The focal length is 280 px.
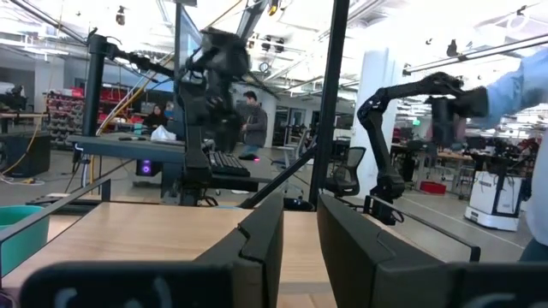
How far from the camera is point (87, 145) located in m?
1.046

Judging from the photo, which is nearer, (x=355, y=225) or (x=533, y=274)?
(x=533, y=274)

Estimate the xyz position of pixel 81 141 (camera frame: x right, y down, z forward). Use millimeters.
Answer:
(-746, -60, 1053)

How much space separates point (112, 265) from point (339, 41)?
895 mm

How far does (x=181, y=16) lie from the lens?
1.111m

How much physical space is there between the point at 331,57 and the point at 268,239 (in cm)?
84.4

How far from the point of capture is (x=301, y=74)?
4486 mm

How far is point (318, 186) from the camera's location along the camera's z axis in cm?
82.1

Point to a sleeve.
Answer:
[522,85]

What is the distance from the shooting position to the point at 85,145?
1.047 m

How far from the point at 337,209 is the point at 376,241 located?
0.022m

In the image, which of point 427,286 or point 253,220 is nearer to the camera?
point 427,286

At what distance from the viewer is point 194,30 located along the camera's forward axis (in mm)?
1199

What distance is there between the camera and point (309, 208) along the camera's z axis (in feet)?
2.518

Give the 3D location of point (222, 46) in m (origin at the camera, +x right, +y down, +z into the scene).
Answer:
(-0.107, -0.219, 0.547)

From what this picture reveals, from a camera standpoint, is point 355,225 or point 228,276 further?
point 355,225

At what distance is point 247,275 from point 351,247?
0.134 feet

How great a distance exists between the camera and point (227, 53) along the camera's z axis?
54.7cm
